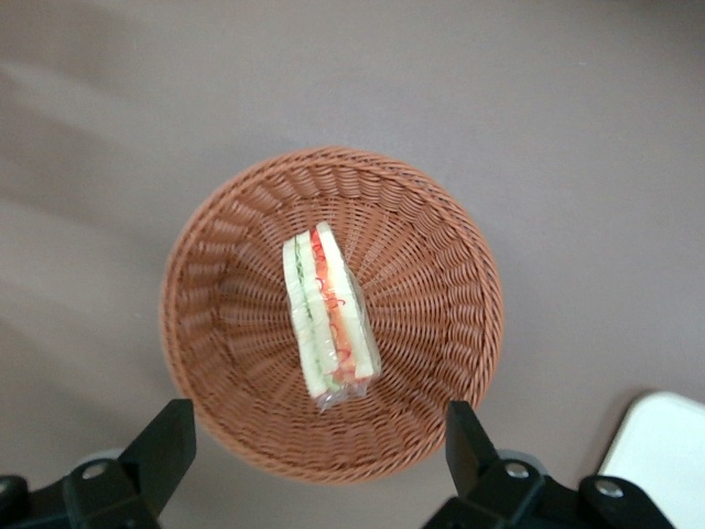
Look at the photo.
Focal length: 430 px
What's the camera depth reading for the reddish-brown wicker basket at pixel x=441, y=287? approximately 40.1 cm
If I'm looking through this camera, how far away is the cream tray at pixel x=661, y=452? approximately 43.0 cm
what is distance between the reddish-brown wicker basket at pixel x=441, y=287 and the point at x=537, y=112 approximately 18.4 cm
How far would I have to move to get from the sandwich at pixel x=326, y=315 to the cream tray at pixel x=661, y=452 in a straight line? approximately 38.2 cm
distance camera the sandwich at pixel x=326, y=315 approximately 31.3 cm
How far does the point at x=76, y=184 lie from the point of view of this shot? approximately 40.3 cm
